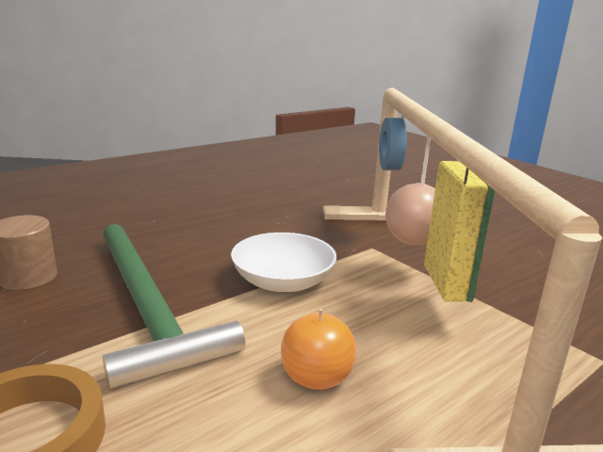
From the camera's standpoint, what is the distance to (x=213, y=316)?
49.6cm

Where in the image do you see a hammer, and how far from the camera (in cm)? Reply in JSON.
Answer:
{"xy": [160, 326], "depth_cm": 43.6}

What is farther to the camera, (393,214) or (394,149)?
(394,149)

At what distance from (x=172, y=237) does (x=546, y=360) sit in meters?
0.484

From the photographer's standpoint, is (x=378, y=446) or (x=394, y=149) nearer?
(x=378, y=446)

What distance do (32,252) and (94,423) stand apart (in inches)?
9.86

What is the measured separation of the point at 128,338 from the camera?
1.505ft

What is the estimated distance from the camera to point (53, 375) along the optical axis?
14.76 inches

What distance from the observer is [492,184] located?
13.95 inches

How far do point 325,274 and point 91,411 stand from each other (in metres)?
0.258

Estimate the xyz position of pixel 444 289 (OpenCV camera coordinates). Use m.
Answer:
(0.129, 0.058, 0.467)

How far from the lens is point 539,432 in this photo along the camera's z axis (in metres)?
0.311

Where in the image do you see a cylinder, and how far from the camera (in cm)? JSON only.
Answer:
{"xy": [25, 252], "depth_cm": 51.7}

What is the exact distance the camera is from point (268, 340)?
46.5cm

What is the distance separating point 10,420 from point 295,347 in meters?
0.207

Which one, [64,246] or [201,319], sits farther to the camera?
[64,246]

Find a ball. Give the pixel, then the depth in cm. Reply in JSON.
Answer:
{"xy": [411, 213], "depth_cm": 52.6}

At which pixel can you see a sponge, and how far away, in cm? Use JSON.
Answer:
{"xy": [457, 232], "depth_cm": 44.1}

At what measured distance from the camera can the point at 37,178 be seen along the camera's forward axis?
85.6 cm

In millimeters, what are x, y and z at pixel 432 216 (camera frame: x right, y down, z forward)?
(129, -10, 506)

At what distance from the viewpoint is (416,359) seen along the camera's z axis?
17.64 inches
